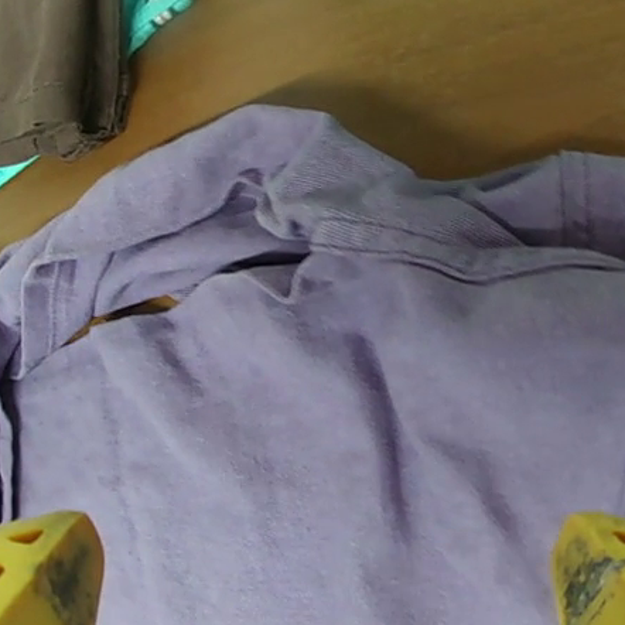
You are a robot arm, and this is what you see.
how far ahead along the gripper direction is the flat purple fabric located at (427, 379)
Approximately 11.7 centimetres.
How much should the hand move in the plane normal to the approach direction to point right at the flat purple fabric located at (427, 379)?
2.9 centimetres to the right, 6.5 centimetres down.
